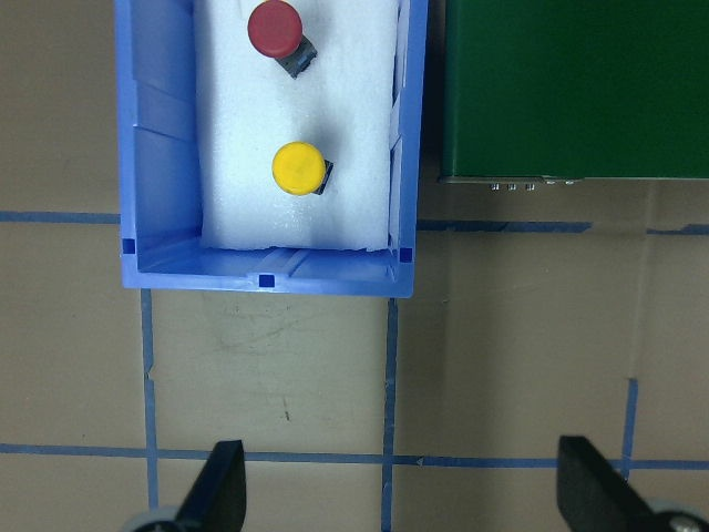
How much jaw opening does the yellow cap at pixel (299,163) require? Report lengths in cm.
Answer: Something like 3.8cm.
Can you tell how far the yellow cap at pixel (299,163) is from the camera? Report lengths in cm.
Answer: About 37.0cm.
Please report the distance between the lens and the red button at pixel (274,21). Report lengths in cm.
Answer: I'd estimate 35.7cm.
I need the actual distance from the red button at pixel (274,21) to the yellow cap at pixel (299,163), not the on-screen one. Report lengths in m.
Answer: Straight line: 0.098m.
